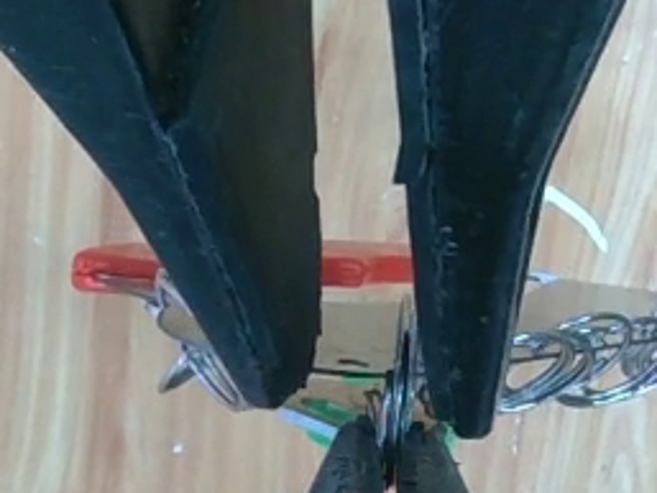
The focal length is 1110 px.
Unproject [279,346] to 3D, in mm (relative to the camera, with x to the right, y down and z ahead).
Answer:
(-5, 10, 114)

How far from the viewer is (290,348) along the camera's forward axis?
11.7 centimetres

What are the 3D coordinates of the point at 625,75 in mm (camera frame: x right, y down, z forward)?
(97, -55, 358)

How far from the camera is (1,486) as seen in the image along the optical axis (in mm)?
414

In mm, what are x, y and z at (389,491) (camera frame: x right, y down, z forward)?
(7, 27, 120)

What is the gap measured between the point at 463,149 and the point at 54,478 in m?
0.36

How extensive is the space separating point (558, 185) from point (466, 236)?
0.28 metres

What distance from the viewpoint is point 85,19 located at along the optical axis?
0.260 ft

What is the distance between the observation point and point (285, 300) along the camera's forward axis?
0.12 meters

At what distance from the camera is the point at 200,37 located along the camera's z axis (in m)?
0.09

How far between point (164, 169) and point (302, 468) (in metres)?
0.31

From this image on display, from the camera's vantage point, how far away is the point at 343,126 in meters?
0.38

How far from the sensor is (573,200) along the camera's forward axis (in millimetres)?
365

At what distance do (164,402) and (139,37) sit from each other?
32.8 centimetres

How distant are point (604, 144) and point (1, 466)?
246 millimetres

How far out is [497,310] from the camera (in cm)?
9.9

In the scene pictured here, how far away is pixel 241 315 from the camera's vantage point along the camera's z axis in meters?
0.11

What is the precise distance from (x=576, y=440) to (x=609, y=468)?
15 millimetres
